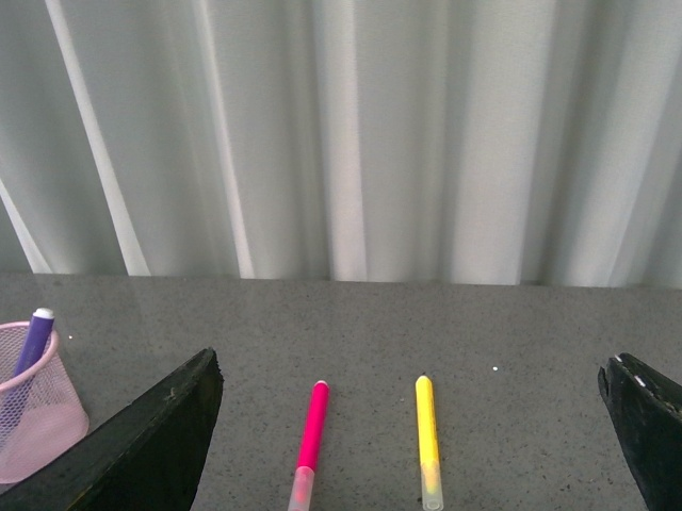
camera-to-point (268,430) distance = 426 millimetres
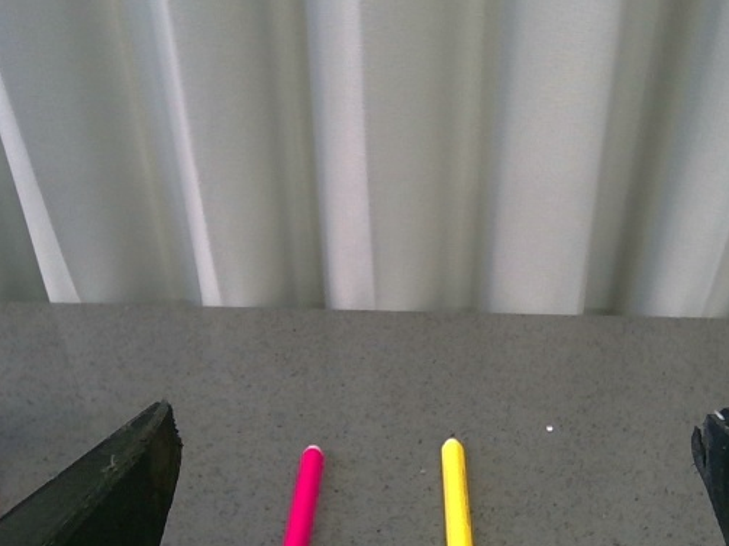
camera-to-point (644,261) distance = 633 millimetres
